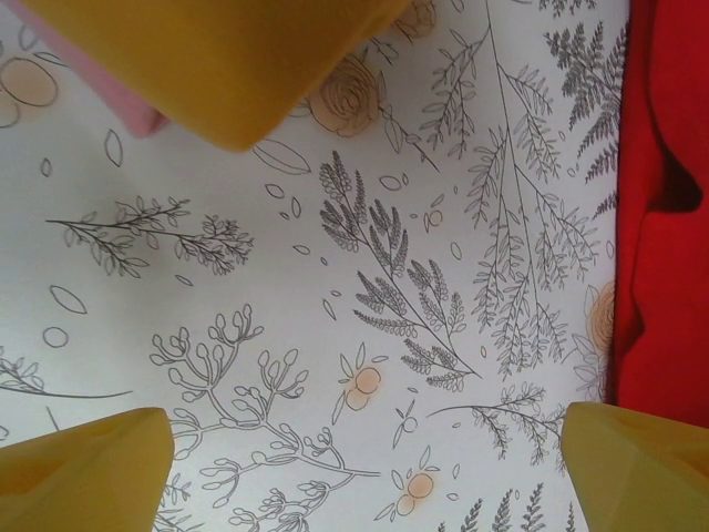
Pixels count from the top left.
The depth at the cloth @ (660, 365) is 20.4 cm.
With respect to the gripper tips, the lateral displacement of the cloth @ (660, 365) is 14.2 cm right.
